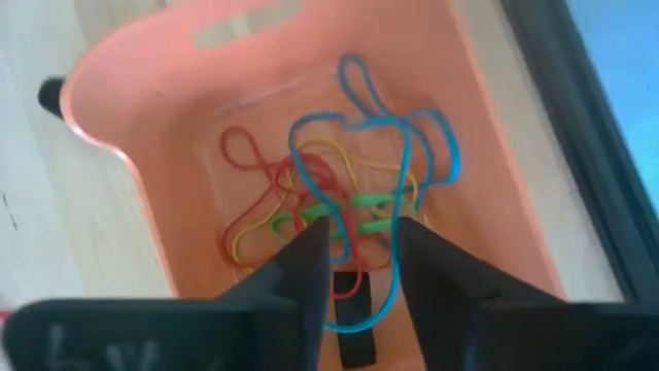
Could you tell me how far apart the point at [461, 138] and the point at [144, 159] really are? about 13.8 cm
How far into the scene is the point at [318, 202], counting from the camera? about 18.6 cm
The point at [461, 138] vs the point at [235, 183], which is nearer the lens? the point at [461, 138]
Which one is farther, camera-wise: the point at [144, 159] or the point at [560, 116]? the point at [560, 116]
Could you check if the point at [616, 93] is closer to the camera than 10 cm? no
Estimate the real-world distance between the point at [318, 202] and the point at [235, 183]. about 4.9 cm
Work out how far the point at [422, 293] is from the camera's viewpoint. about 8.3 cm
